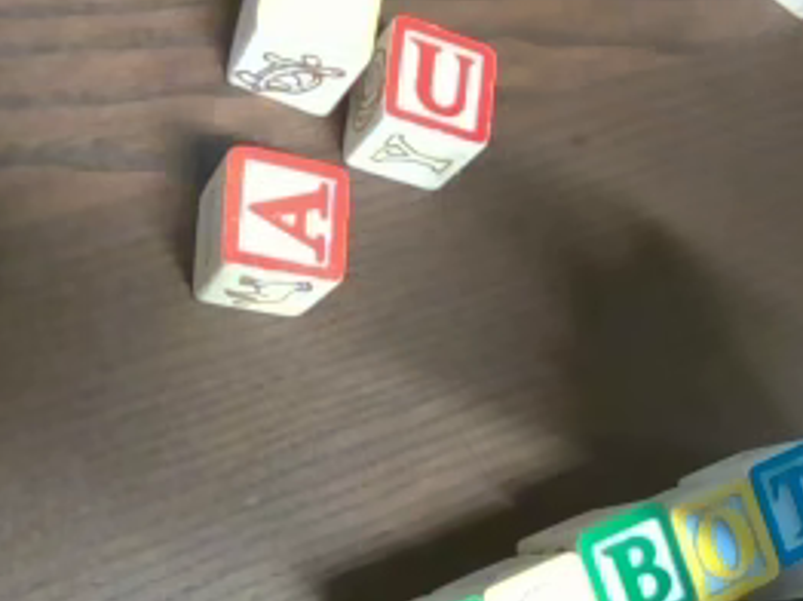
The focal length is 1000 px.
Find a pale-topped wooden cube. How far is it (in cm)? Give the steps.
Location: (311, 10)
Endpoints: (246, 0), (371, 44)
Size in pixels = sqrt((371 - 246)^2 + (44 - 0)^2) = 133 px
Real size: about 3.2 cm
Distance = focal length * real size / size in pixels = 1000 * 3.2 / 133 = 24.1 cm
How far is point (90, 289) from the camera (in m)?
0.244
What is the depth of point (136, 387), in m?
0.245
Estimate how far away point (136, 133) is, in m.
0.256
